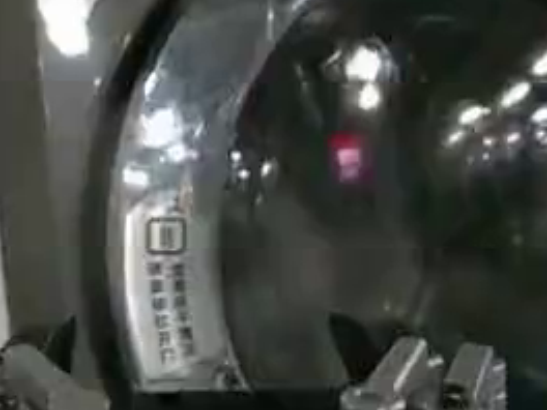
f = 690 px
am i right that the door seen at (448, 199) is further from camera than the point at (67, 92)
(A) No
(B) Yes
(B) Yes
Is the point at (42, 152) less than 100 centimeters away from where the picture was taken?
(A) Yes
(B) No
(A) Yes
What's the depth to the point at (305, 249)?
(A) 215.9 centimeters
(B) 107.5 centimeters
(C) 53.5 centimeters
(C) 53.5 centimeters
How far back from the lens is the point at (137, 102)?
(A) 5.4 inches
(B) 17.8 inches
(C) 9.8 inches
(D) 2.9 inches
(B) 17.8 inches
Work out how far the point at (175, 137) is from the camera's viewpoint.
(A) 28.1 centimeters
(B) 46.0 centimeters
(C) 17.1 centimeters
(B) 46.0 centimeters
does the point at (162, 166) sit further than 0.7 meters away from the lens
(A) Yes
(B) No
(B) No
